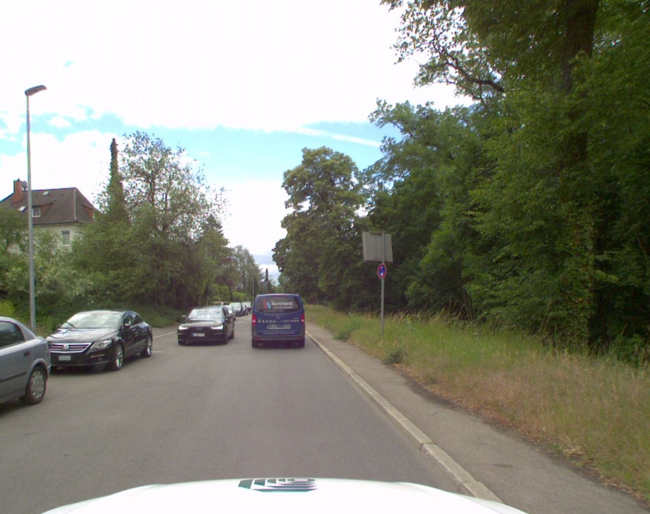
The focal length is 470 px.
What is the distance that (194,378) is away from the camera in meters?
9.21

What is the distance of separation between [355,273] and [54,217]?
94.1 feet

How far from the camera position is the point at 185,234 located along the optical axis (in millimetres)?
33476

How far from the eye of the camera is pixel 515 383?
632 centimetres

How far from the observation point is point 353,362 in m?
11.3

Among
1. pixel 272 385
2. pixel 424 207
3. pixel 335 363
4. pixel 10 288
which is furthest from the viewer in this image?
pixel 424 207

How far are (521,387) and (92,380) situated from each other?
7.70 m

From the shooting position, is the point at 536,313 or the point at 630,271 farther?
the point at 630,271

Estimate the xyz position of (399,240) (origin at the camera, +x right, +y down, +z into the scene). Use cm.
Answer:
(546, -121, 3732)

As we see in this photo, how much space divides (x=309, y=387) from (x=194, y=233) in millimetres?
30684

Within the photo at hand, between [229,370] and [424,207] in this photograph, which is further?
[424,207]

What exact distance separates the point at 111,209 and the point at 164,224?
7.13 metres

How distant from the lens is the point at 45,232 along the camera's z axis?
121 ft

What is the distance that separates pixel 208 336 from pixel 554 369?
12819mm

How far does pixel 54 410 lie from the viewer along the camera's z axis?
249 inches

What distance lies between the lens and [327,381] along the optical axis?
894cm

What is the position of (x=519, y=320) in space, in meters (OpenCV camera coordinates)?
(3.63, 1.23, 9.38)

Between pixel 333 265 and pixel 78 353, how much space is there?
3138cm

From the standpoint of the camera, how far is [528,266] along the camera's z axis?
9.58m

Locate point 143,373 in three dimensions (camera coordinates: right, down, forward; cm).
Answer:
(-405, 253, 984)

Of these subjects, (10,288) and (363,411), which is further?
(10,288)

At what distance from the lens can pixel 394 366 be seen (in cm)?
1065

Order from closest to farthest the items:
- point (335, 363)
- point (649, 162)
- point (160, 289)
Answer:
point (335, 363) < point (649, 162) < point (160, 289)
